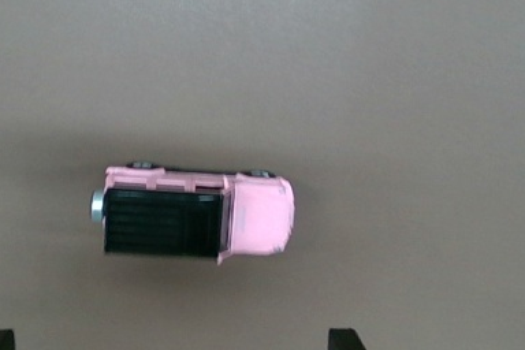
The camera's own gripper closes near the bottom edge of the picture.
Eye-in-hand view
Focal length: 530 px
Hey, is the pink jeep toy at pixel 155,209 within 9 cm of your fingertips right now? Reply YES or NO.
NO
